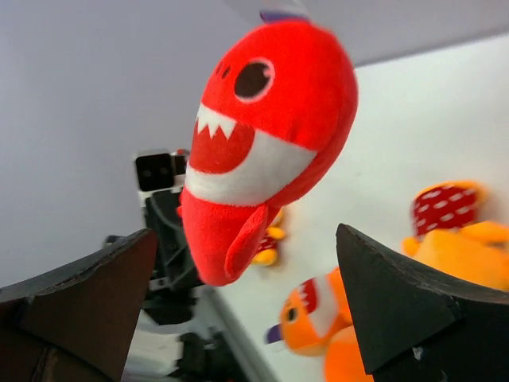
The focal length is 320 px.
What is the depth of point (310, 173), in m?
0.172
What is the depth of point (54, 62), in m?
0.684
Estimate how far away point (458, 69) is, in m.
0.538
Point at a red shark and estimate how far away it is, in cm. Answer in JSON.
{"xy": [278, 107], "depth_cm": 15.7}
